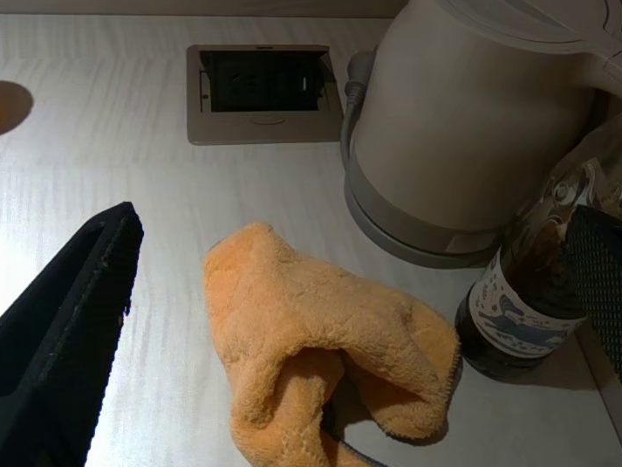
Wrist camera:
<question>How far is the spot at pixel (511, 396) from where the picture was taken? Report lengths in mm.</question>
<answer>Approximately 369mm.</answer>
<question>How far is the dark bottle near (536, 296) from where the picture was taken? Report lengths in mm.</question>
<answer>Approximately 295mm.</answer>
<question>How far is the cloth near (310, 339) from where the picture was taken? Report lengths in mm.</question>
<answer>Approximately 264mm.</answer>
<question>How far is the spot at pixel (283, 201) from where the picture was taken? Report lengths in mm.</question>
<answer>Approximately 447mm.</answer>
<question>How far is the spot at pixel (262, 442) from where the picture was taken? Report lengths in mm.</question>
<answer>Approximately 269mm.</answer>
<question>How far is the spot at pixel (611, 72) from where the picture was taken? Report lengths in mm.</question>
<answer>Approximately 282mm.</answer>
